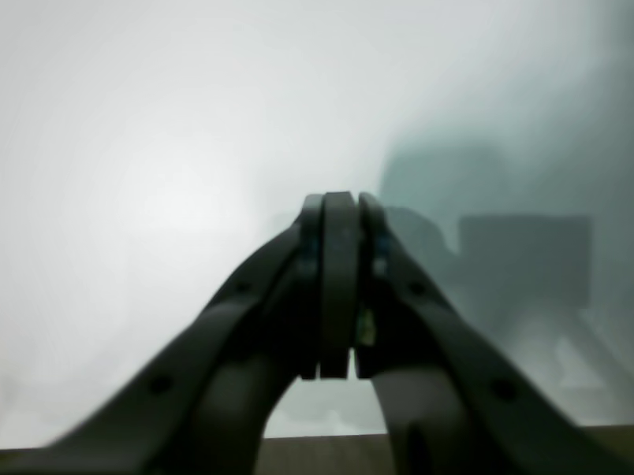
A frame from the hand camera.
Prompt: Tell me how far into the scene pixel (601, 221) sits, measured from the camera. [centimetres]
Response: 14.4 centimetres

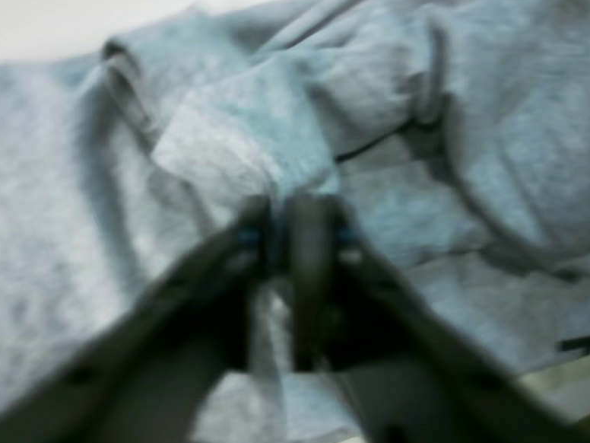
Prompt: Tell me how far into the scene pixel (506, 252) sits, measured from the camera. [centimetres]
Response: 18.6 centimetres

